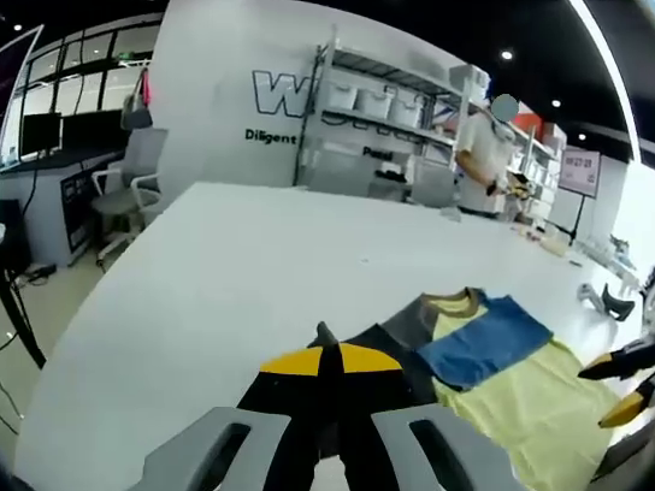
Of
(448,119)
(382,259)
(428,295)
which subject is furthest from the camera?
(448,119)

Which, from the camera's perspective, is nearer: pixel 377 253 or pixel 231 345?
pixel 231 345

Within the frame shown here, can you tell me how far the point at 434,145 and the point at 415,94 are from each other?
2.246ft

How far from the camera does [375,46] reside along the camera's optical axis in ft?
7.32

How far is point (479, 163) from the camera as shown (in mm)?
1344

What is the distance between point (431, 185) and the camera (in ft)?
7.83

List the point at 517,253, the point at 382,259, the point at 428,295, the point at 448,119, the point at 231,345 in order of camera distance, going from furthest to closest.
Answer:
the point at 448,119, the point at 517,253, the point at 382,259, the point at 428,295, the point at 231,345

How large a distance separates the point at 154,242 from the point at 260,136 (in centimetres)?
226.8

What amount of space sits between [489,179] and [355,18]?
238.7 cm

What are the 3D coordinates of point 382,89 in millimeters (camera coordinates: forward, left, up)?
(2483, -635, 1770)

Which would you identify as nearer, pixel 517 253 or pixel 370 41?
pixel 517 253

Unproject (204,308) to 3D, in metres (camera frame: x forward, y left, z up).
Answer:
(0.305, 0.163, -0.086)

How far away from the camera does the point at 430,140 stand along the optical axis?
271.3 cm

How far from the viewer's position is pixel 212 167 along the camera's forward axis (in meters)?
2.33

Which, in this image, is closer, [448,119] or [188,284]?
[188,284]

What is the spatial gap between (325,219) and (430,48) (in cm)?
325.0

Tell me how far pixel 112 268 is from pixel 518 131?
13.192 feet

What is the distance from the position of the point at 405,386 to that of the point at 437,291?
42.8 centimetres

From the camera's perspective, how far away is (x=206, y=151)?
7.325 feet

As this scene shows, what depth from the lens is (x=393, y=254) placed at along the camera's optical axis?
586 mm

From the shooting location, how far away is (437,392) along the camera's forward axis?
229mm

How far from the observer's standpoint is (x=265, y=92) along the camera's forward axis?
86.18 inches

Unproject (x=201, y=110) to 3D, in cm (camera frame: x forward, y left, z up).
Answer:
(202.9, 123.4, 131.3)
